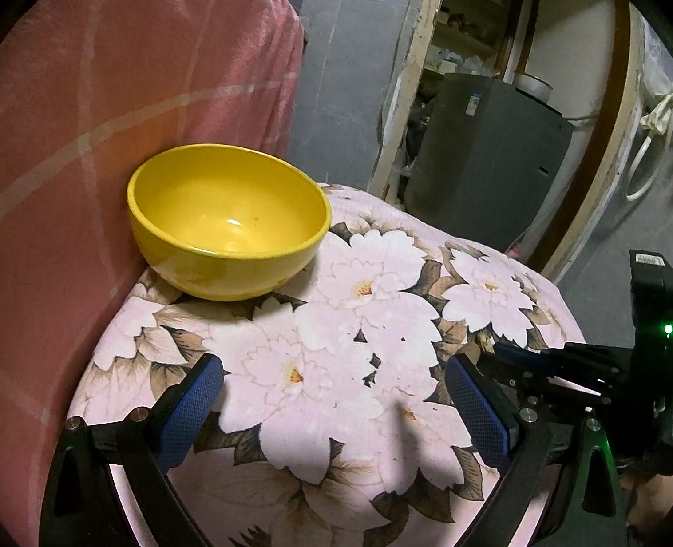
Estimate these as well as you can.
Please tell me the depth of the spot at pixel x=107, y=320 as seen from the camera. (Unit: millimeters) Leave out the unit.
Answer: 133
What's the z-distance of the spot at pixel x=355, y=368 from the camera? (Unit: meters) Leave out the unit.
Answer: 0.163
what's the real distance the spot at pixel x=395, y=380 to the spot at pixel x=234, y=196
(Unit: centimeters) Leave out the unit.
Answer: 19.4
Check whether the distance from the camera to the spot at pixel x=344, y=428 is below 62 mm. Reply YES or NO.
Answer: NO
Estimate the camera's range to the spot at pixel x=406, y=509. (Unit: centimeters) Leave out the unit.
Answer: 9.2
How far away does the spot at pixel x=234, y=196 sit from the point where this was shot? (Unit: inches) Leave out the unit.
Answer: 8.7
